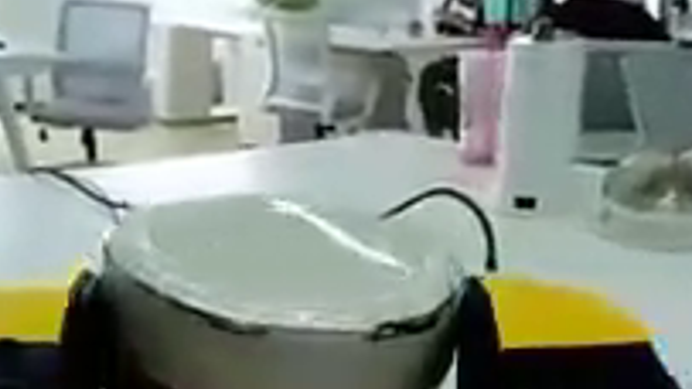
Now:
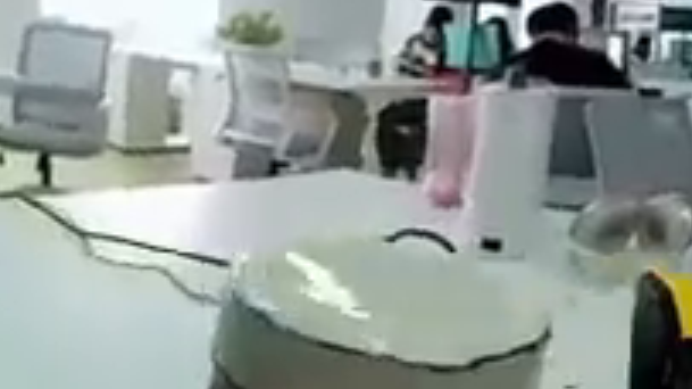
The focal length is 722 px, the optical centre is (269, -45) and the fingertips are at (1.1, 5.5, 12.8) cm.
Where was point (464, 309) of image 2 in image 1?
[366, 281]
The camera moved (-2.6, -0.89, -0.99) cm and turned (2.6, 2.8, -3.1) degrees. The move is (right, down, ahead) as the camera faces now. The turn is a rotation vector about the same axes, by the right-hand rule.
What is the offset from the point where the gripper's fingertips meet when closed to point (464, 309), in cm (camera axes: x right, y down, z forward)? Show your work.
Match in image 1: (366, 281)
Lens distortion: too large to triangulate
Depth by eye ~ 10.8 cm
Right of the camera ~ 3.3 cm
Down from the camera ~ 6.0 cm
From the fingertips = (right, down, depth) - fingertips = (3.3, 6.0, 10.8) - (1.1, 5.5, 12.8) = (2.2, 0.5, -2.0) cm
Between the fingers? maybe
